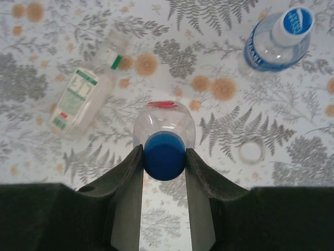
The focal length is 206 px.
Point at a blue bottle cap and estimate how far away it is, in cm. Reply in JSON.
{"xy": [163, 157], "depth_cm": 11.9}
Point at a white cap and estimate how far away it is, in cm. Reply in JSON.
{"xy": [251, 152], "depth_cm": 35.5}
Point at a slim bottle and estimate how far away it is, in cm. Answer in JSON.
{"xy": [78, 100], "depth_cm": 34.3}
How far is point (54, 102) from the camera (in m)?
0.420
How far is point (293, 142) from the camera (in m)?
0.341
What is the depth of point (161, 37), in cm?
37.0
